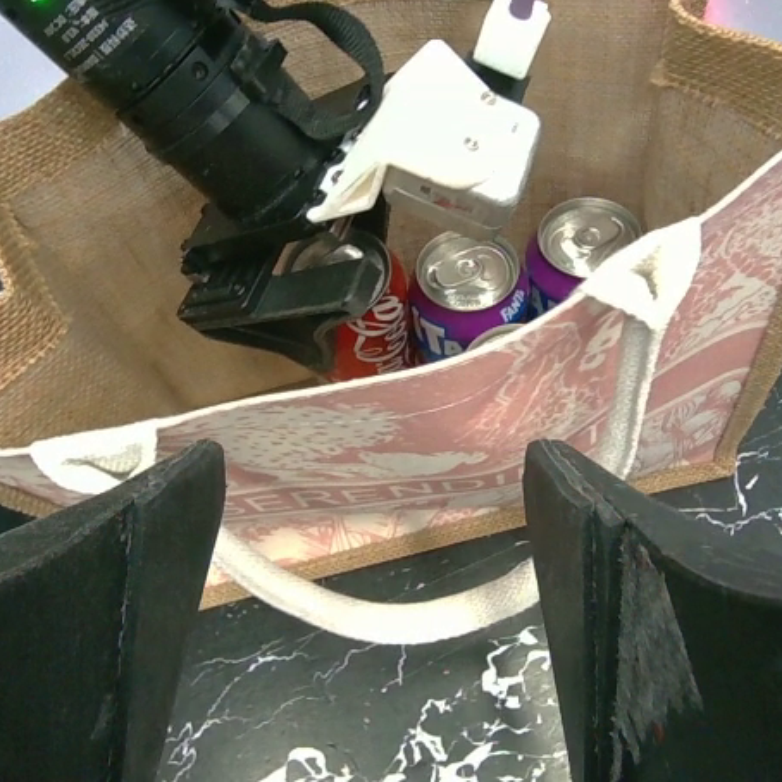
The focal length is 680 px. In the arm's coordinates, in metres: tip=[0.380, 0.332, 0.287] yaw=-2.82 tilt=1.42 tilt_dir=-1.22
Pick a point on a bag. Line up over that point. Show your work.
Bag: at (741, 143)
Spot straight below the gripper: (431, 603)
Offset right in the picture ≈ 0.119 m
Offset up in the picture ≈ 0.124 m
Picture right, in the arm's axes = (cos(yaw), sin(yaw)) = (cos(-2.82), sin(-2.82)) = (-0.949, -0.316)
Picture up, in the arm's axes = (-sin(yaw), cos(yaw)) = (0.316, -0.949)
Move = offset right × picture right + offset up × picture up = 0.119 × (-0.949, -0.316) + 0.124 × (0.316, -0.949) = (-0.074, -0.155) m
Target = tip + move = (0.380, 0.332) + (-0.074, -0.155) = (0.306, 0.177) m
Distance to move = √((-0.074)² + (-0.155)²) = 0.172 m
Lined up before the move (within 0.02 m)? 0.172 ≥ 0.02, so no
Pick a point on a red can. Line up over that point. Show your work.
Red can: at (372, 341)
Spot straight below the gripper: (431, 603)
Offset right in the picture ≈ -0.027 m
Offset up in the picture ≈ 0.129 m
Picture right, in the arm's axes = (cos(yaw), sin(yaw)) = (cos(-2.82), sin(-2.82)) = (-0.949, -0.316)
Picture up, in the arm's axes = (-sin(yaw), cos(yaw)) = (0.316, -0.949)
Move = offset right × picture right + offset up × picture up = -0.027 × (-0.949, -0.316) + 0.129 × (0.316, -0.949) = (0.066, -0.114) m
Target = tip + move = (0.380, 0.332) + (0.066, -0.114) = (0.446, 0.218) m
Distance to move = √(0.066² + (-0.114)²) = 0.132 m
Lined up before the move (within 0.02 m)? 0.132 ≥ 0.02, so no
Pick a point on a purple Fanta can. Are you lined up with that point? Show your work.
Purple Fanta can: at (469, 290)
Spot straight below the gripper: (431, 603)
Offset right in the picture ≈ 0.023 m
Offset up in the picture ≈ 0.155 m
Picture right, in the arm's axes = (cos(yaw), sin(yaw)) = (cos(-2.82), sin(-2.82)) = (-0.949, -0.316)
Picture up, in the arm's axes = (-sin(yaw), cos(yaw)) = (0.316, -0.949)
Move = offset right × picture right + offset up × picture up = 0.023 × (-0.949, -0.316) + 0.155 × (0.316, -0.949) = (0.027, -0.154) m
Target = tip + move = (0.380, 0.332) + (0.027, -0.154) = (0.407, 0.178) m
Distance to move = √(0.027² + (-0.154)²) = 0.156 m
Lined up (within 0.02 m)? 0.156 ≥ 0.02, so no
